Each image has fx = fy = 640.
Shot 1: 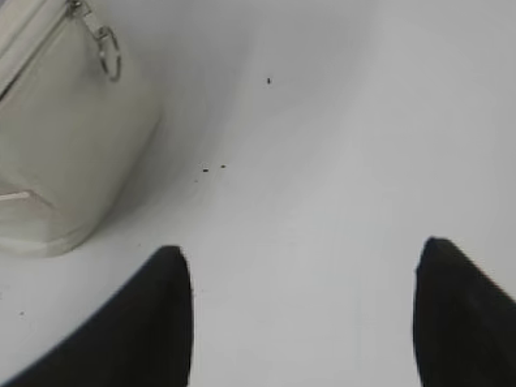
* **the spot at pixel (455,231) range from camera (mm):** 341
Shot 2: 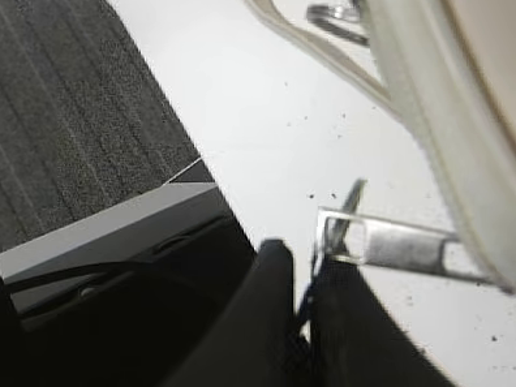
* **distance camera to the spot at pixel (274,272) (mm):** 104
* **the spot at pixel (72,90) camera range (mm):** 1561
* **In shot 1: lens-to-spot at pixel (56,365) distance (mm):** 83
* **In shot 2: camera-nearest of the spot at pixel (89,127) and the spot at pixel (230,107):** spot at pixel (230,107)
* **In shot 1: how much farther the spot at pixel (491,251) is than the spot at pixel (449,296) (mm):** 236
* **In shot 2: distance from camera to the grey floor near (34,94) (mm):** 1610
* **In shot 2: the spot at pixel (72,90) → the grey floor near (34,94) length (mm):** 114
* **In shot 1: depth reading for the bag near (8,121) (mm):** 298
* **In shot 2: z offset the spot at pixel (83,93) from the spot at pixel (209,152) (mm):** 1300
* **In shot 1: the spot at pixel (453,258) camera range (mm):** 108
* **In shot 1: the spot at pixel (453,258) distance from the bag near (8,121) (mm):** 243
